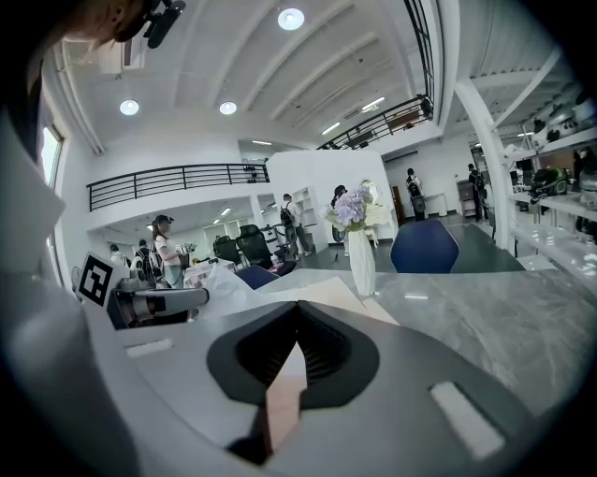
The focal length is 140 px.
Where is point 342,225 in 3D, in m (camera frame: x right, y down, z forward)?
(0.135, -0.038, 0.416)

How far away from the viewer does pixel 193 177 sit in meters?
3.578

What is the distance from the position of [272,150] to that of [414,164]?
20.358 ft

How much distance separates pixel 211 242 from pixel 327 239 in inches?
197.08

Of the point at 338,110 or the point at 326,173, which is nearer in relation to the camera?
the point at 326,173

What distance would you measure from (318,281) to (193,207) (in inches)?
190.31

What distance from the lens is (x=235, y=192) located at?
4.457 m

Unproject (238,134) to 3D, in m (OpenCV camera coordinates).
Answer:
(-2.379, -4.071, 4.519)

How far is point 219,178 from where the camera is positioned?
4182 mm

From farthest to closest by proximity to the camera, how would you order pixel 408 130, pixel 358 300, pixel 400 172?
pixel 400 172, pixel 408 130, pixel 358 300

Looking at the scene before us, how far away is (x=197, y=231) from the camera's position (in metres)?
5.440

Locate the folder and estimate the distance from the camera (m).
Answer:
(336, 294), 0.477 m

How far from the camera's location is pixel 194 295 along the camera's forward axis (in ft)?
0.517

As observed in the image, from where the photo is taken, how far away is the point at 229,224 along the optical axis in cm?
637.3

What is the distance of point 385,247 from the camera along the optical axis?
2.691 m

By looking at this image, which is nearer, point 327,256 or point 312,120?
point 327,256

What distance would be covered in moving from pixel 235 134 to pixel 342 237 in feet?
17.947

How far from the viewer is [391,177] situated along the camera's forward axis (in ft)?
12.519
